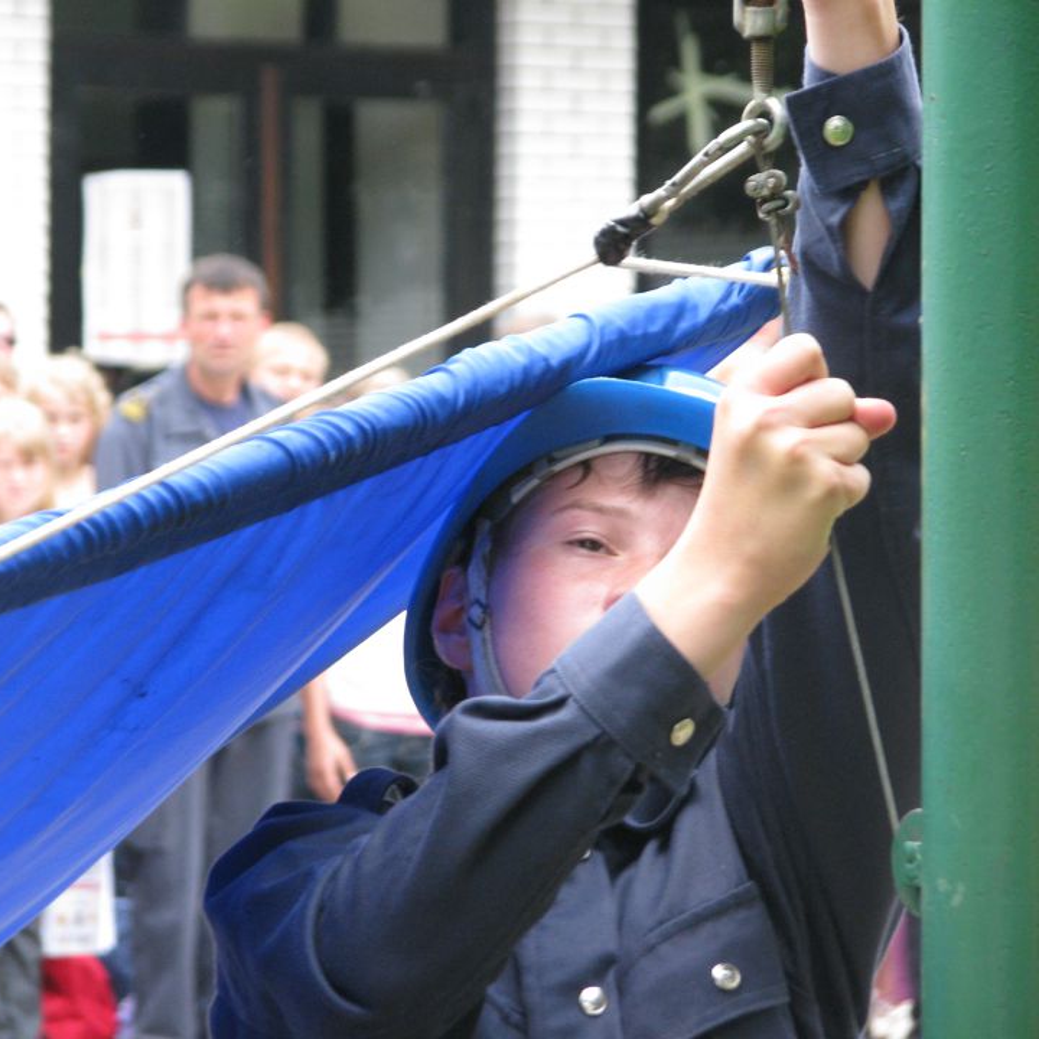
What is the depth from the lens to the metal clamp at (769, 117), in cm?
315.1
